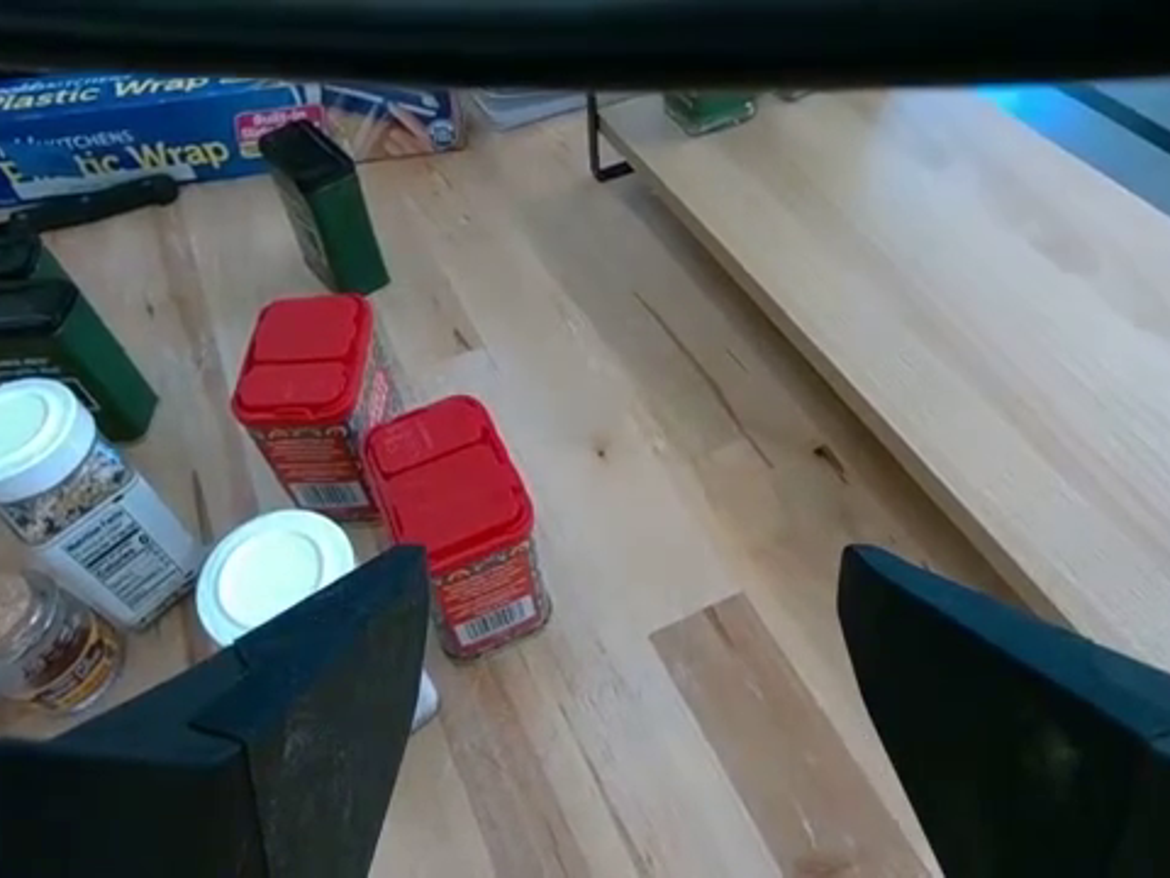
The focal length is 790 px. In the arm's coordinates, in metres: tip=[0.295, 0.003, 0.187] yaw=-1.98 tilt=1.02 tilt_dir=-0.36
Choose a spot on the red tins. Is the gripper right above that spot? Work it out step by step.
Red tins: pixel (388, 476)
Spot straight below the gripper: (642, 861)
Error right in the picture ≈ -0.081 m
Error up in the picture ≈ 0.104 m
Picture right, in the arm's axes = (cos(yaw), sin(yaw)) = (cos(-1.98), sin(-1.98)) = (-0.398, -0.917)
Picture up, in the arm's axes = (-sin(yaw), cos(yaw)) = (0.917, -0.398)
Move = error right * picture right + error up * picture up = -0.081 * (-0.398, -0.917) + 0.104 * (0.917, -0.398) = (0.128, 0.033) m
Target = tip + move = (0.295, 0.003) + (0.128, 0.033) = (0.423, 0.036) m
Distance to move = sqrt(0.128^2 + 0.033^2) = 0.132 m
Lined up (within 0.02 m)? 0.132 >= 0.02, so no
